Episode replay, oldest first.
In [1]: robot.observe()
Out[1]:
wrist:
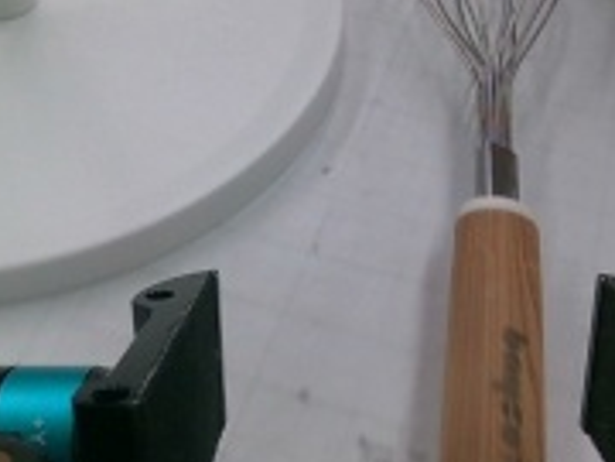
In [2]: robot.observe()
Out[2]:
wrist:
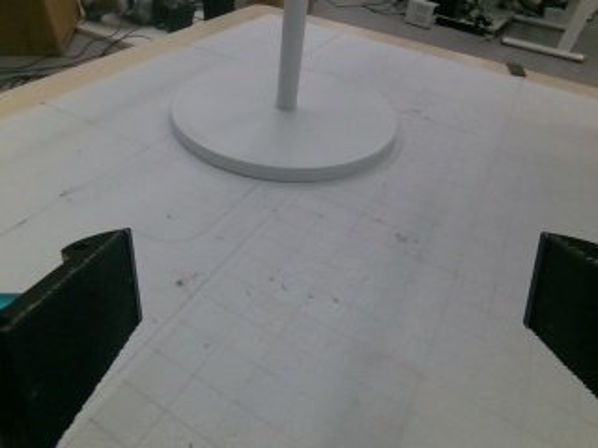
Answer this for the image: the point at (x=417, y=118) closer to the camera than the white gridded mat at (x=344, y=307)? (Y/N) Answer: N
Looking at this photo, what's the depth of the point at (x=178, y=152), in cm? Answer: 32.7 cm
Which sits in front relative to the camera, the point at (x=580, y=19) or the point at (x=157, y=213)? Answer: the point at (x=157, y=213)
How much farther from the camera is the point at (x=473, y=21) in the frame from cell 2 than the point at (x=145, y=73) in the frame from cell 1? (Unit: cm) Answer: 272.6 cm
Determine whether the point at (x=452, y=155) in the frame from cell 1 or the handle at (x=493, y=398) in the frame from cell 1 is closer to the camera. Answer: the handle at (x=493, y=398) in the frame from cell 1
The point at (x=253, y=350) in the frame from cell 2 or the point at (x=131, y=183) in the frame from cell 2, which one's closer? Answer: the point at (x=253, y=350) in the frame from cell 2
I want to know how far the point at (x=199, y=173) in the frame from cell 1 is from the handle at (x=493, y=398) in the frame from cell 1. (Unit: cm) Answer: 9.5 cm
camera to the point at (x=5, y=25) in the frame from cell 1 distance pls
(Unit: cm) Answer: 22.9 cm
